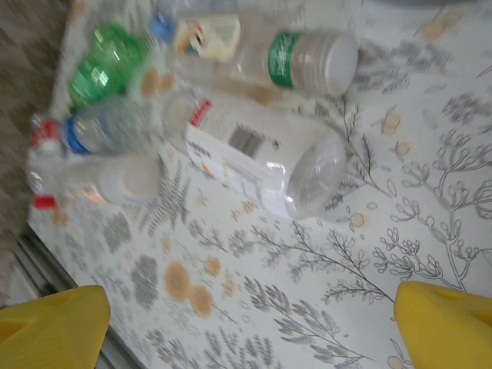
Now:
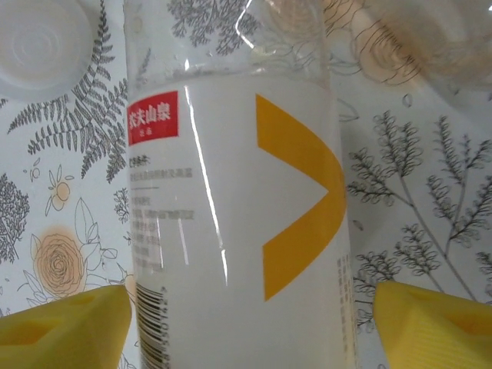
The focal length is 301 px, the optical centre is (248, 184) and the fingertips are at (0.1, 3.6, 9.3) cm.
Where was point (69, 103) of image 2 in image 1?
[158, 201]
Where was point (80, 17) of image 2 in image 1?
[152, 164]
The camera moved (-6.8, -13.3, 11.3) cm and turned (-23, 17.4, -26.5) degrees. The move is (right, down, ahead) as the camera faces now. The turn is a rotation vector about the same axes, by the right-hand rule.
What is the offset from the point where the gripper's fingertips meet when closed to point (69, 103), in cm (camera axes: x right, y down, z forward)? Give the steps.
Same point in image 1: (158, 201)
Lens distortion: small
Corrected for the turn = (158, 201) rotated by (23, -17.4, 26.5) degrees = (66, -9)
Shift in y = -9 - 103 = -112 px
Pixels from centre = -9 - 184 = -193 px
Depth = (focal length * move down - pixels from centre * move ahead) / shift = (301 * (-13.3) - (-193) * 11.3) / (-112) = (-4003.3 - (-2180.9)) / (-112) = -1822.4 / (-112) = 16.3 cm
Right of the camera = (x - centre x) * depth / focal length = (69 - 248) * 16.3 / 301 = -9.7 cm
Down from the camera = (y - centre y) * depth / focal length = (103 - 184) * 16.3 / 301 = -4.4 cm
Offset = (right, down, depth) - fingertips = (-9.7, -4.4, 16.3) - (0.1, 3.6, 9.3) = (-9.8, -8.0, 7.0) cm
Between the fingers? no
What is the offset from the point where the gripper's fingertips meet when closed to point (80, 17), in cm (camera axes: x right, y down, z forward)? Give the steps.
Same point in image 1: (152, 164)
Lens distortion: small
Corrected for the turn = (152, 164) rotated by (23, -17.4, 26.5) degrees = (73, -64)
Shift in y = -64 - 17 = -81 px
Pixels from centre = -64 - 184 = -248 px
Depth = (focal length * move down - pixels from centre * move ahead) / shift = (301 * (-13.3) - (-248) * 11.3) / (-81) = (-4003.3 - (-2802.4)) / (-81) = -1200.9 / (-81) = 14.8 cm
Right of the camera ≈ -8.4 cm
Down from the camera ≈ -8.3 cm
Offset = (right, down, depth) - fingertips = (-8.4, -8.3, 14.8) - (0.1, 3.6, 9.3) = (-8.5, -11.9, 5.5) cm
Between the fingers? no
